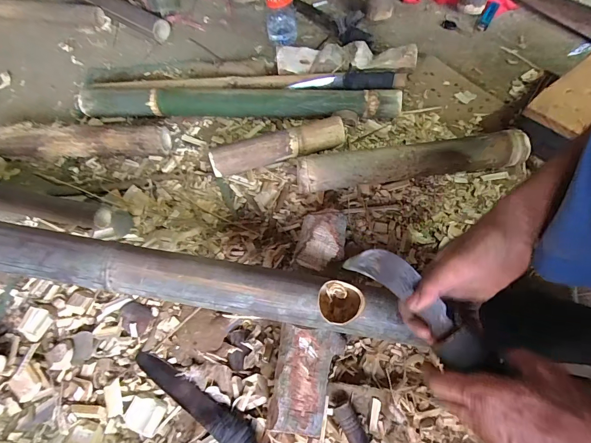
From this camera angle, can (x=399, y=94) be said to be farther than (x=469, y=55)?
No

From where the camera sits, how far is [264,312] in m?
0.453

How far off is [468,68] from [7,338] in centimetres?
102.7

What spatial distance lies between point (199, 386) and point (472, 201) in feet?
1.830

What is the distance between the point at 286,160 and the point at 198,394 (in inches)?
16.71

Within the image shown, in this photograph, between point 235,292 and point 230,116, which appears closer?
point 235,292

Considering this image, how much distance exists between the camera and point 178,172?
0.677 metres

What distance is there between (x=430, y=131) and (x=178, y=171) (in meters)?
0.516

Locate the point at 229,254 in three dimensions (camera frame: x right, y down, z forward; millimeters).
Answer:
(-115, 57, 597)

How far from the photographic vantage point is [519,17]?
0.804 meters

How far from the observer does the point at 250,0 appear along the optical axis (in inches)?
34.59

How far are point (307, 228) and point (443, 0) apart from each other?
0.727m

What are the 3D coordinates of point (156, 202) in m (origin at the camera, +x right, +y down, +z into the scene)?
(-0.263, -0.037, 0.645)

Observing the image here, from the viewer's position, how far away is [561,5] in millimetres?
800

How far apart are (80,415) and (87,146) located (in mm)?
470

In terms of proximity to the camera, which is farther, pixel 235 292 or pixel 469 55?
pixel 469 55

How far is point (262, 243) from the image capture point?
1.972 ft

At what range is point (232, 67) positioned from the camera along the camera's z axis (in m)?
0.768

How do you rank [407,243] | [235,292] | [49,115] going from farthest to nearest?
1. [49,115]
2. [407,243]
3. [235,292]

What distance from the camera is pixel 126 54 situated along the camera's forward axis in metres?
0.836

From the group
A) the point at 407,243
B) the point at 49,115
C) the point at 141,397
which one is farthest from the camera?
the point at 49,115

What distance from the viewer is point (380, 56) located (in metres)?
0.749

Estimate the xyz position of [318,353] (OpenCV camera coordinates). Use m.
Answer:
(0.032, 0.183, 0.474)
